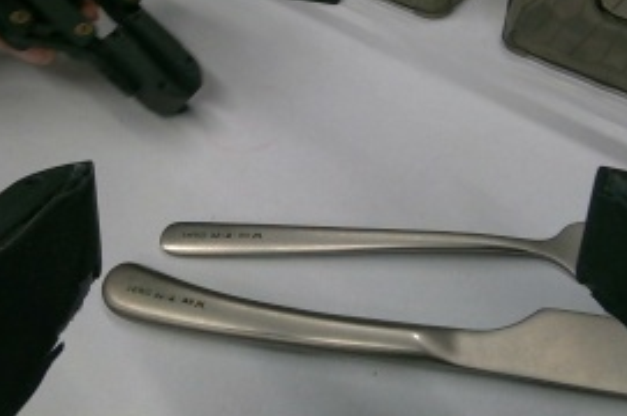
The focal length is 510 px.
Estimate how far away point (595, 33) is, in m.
0.184
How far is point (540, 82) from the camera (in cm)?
20.4
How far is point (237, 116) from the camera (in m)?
0.219
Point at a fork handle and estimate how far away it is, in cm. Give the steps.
Pixel: (190, 239)
Edge pixels: (160, 239), (521, 239)
Span in the image = 521 − 160 = 361 px
Physical span ≈ 12.1 cm
Distance from the camera = focal length × physical span ÷ span in the image = 510 × 12.1 ÷ 361 = 17.1 cm
